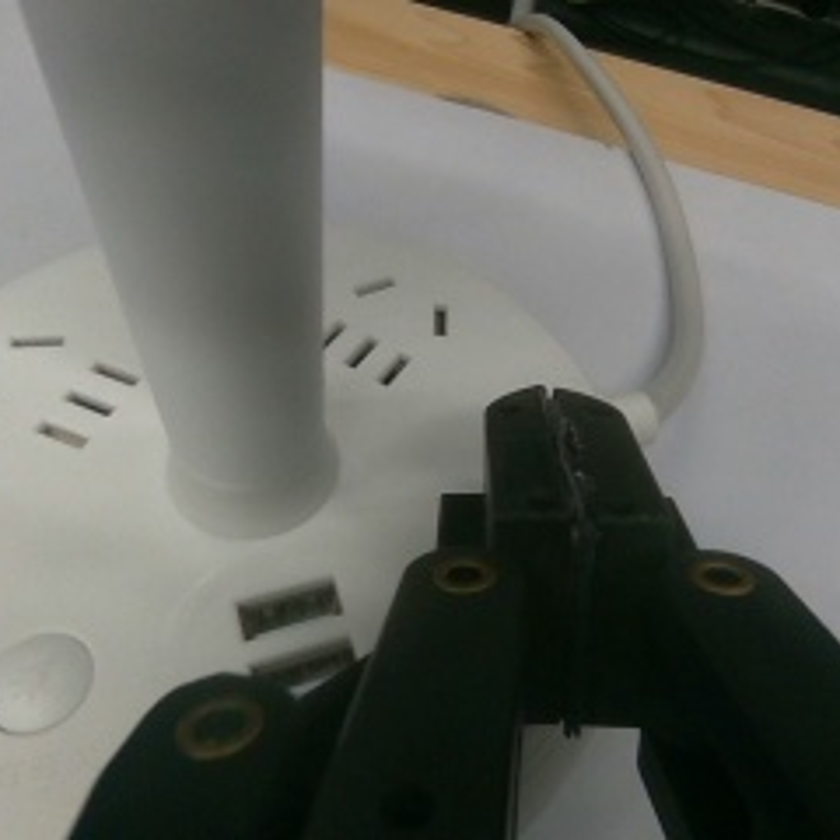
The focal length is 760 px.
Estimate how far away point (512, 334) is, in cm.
13.7
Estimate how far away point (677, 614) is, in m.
0.068
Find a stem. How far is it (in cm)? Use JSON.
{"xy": [204, 229], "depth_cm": 6.8}
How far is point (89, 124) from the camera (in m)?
0.060
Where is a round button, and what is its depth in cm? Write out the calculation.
Position in the image: (40, 684)
Edges: (38, 635), (38, 733)
Size in the image = 733 − 635 = 98 px
True size ≈ 1.2 cm
Distance = focal length × true size ÷ size in the image = 760 × 1.2 ÷ 98 = 9.3 cm
